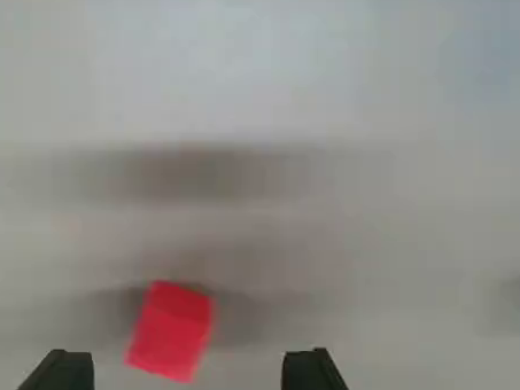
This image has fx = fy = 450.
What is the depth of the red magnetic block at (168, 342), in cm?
23.0
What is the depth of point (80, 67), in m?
0.216
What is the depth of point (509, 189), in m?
0.236
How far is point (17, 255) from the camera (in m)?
0.239
